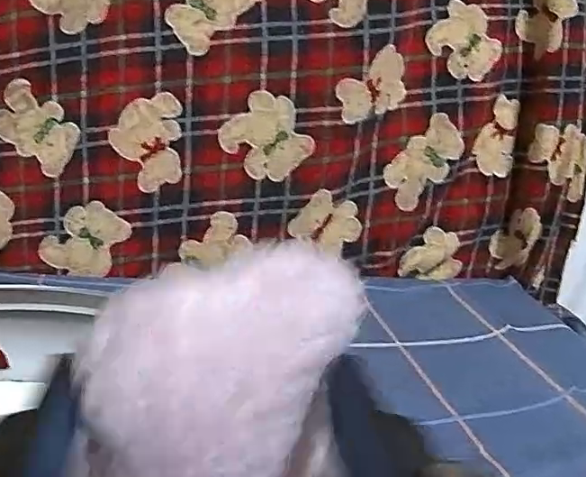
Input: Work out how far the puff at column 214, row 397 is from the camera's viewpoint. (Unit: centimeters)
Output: 11.0 centimeters
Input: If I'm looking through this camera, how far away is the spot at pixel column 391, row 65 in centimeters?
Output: 44.5 centimeters
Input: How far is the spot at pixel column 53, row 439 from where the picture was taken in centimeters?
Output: 9.2 centimeters
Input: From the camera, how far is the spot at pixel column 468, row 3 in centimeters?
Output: 45.4 centimeters
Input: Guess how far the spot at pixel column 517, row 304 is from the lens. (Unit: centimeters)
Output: 48.1 centimeters
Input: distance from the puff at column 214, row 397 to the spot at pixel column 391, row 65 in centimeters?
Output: 39.1 centimeters
